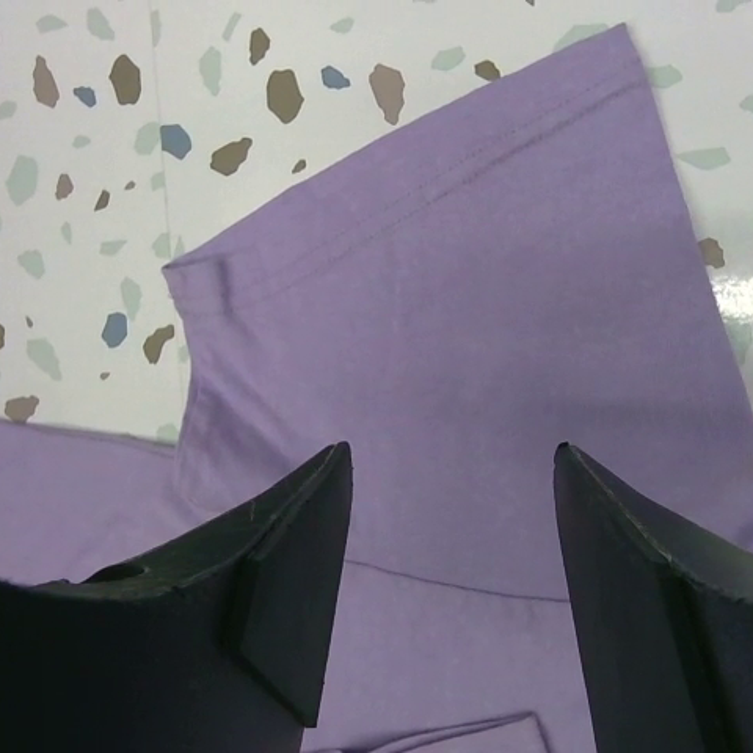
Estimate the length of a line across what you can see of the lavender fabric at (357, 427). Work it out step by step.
Actual span ≈ 21.1 cm
Edges: (244, 220), (515, 714)
Span in pixels = √((515 - 244)² + (714 - 220)²) = 563 px
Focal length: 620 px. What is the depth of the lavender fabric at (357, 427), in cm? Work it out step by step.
Depth = focal length × actual span / span in pixels = 620 × 21.1 / 563 = 23.2 cm
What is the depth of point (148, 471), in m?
0.258
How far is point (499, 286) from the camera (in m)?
0.211
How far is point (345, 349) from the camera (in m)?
0.228
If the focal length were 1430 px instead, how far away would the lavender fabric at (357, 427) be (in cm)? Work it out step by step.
Depth = focal length × actual span / span in pixels = 1430 × 21.1 / 563 = 53.6 cm
